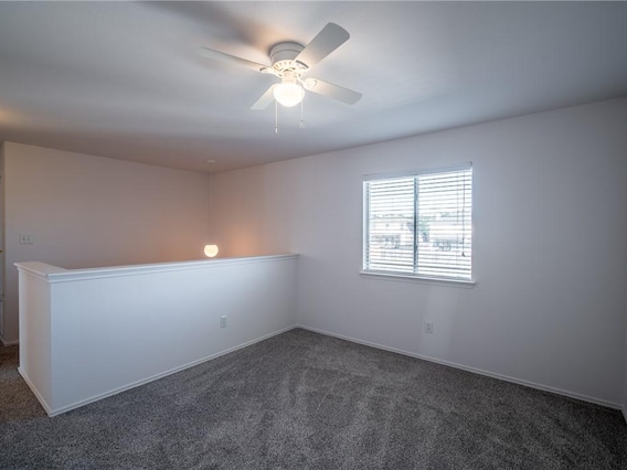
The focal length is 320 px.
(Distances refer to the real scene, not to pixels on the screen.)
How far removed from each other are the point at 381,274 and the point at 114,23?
318cm

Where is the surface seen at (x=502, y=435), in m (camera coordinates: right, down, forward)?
(1.26, 1.34, 2.19)

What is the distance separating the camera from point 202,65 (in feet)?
6.54

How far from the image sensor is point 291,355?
3493 mm

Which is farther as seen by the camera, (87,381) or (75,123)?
(75,123)

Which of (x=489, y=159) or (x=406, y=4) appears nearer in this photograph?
(x=406, y=4)

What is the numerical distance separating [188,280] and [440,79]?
2.77 metres

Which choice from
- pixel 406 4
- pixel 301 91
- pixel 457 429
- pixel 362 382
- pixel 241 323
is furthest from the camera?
pixel 241 323

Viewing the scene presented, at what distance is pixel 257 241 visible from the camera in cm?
502

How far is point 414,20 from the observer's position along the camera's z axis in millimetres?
1599

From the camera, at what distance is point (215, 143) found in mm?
3812

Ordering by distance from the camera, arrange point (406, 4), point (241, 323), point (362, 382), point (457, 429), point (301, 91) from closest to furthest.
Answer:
1. point (406, 4)
2. point (301, 91)
3. point (457, 429)
4. point (362, 382)
5. point (241, 323)

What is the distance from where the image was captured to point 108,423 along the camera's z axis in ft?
7.32

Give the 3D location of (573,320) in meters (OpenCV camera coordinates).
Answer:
(2.14, 0.70, 2.71)

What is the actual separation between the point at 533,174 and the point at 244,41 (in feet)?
8.56

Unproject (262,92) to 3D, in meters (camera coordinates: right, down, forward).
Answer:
(-0.38, -1.06, 2.38)

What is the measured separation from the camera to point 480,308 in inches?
123

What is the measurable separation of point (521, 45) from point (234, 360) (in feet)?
11.3

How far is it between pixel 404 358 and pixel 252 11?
3.34 m

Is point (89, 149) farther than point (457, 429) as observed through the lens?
Yes

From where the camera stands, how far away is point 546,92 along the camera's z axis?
7.92 ft

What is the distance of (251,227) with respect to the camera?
5.09 m

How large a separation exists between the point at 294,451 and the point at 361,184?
9.27ft
